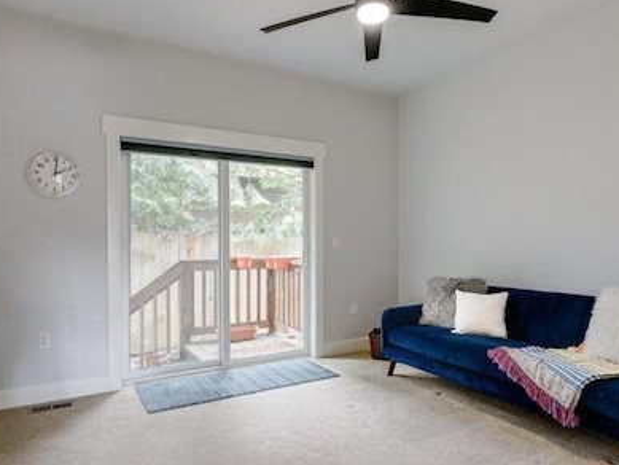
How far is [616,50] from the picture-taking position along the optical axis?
2.99 m

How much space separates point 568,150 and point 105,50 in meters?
3.60

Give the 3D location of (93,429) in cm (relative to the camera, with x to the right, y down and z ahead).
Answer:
(-134, 122, 264)

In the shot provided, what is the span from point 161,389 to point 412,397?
192 centimetres

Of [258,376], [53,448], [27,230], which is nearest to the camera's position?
[53,448]

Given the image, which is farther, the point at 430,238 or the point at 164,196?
the point at 430,238

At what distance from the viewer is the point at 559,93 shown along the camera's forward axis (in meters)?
3.34

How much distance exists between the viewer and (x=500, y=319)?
3.20 m

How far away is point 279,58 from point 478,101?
1.82 metres

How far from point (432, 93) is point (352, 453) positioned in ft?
11.4

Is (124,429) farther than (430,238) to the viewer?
No

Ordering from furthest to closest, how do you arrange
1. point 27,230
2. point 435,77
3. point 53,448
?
point 435,77 → point 27,230 → point 53,448

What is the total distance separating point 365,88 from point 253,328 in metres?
2.71

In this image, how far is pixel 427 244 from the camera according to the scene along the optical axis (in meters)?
4.45

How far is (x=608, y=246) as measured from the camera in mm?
3013

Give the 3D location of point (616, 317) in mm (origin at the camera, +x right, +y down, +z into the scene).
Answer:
(1786, 499, 2524)

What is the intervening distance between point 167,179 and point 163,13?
1.26m

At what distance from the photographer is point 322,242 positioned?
4.31m

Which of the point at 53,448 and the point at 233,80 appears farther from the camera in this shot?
the point at 233,80

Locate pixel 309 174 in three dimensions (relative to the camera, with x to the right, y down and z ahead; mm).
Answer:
(-3, -573, 4349)

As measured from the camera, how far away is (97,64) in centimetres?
336

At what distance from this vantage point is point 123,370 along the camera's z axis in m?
3.42

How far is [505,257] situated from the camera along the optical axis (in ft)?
12.2
